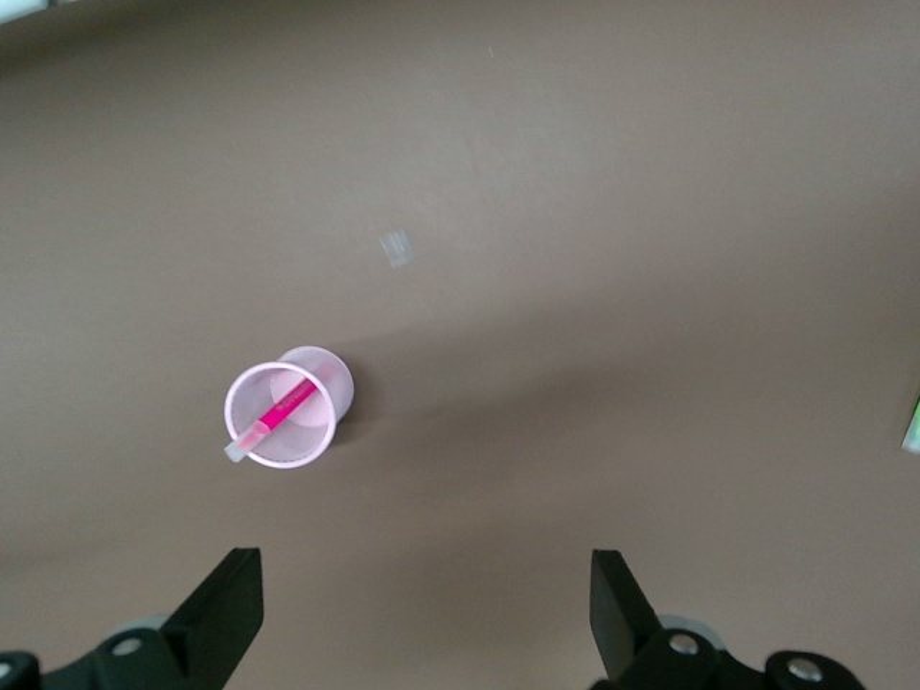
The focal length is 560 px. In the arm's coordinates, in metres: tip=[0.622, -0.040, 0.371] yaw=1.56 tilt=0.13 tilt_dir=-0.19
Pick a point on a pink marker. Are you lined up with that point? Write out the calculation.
Pink marker: pixel (305, 388)
Where the gripper would land: (462, 331)
Gap right in the image: about -0.142 m
Gap up in the image: about -0.042 m
Image right, in the arm's axes = (cos(yaw), sin(yaw)) = (cos(1.56), sin(1.56)) = (0.011, 1.000)
Image up, in the arm's axes = (-sin(yaw), cos(yaw)) = (-1.000, 0.011)
Move = gap right * image right + gap up * image up = -0.142 * (0.011, 1.000) + (-0.042) * (-1.000, 0.011) = (0.040, -0.142) m
Goal = tip + move = (0.622, -0.040) + (0.040, -0.142) = (0.662, -0.182) m
Distance to move = sqrt(0.040^2 + (-0.142)^2) = 0.148 m
Lined up (within 0.02 m)? 0.148 >= 0.02, so no
